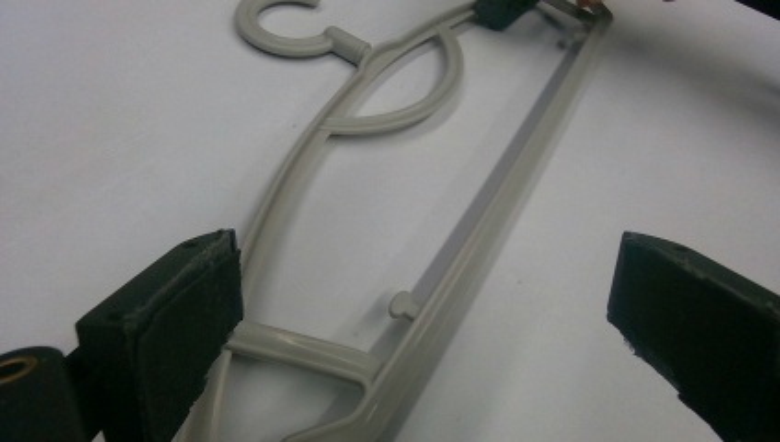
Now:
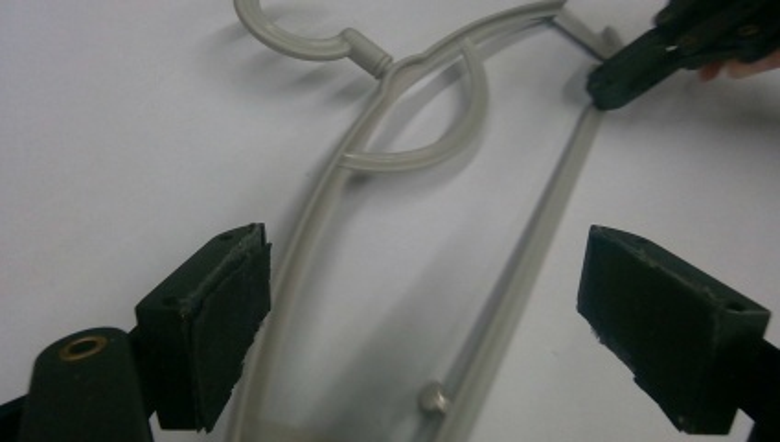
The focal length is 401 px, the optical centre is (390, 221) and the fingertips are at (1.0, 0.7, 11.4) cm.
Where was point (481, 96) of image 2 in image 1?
[455, 67]
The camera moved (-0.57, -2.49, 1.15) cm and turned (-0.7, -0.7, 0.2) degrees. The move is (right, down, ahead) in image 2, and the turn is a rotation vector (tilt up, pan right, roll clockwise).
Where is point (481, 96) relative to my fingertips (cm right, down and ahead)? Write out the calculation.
In image 1: (455, 67)
Lens distortion: small
With the camera's turn undone = (455, 67) rotated by (0.7, 0.7, -0.2) degrees = (460, 61)
Shift in y = 61 - 96 = -35 px
Pixels from centre = 61 - 221 = -160 px
Depth = (focal length · move down - pixels from centre · move ahead) / shift = (401 · (-2.49) - (-160) · 1.15) / (-35) = (-998.49 - (-184)) / (-35) = -814.49 / (-35) = 23.3 cm
Right of the camera = (x - centre x) · depth / focal length = (481 - 390) · 23.3 / 401 = 5.3 cm
Down from the camera = (y - centre y) · depth / focal length = (96 - 221) · 23.3 / 401 = -7.3 cm
From the fingertips = (right, down, depth) - fingertips = (5.3, -7.3, 23.3) - (1.0, 0.7, 11.4) = (4.3, -8.0, 11.9) cm
Between the fingers? no
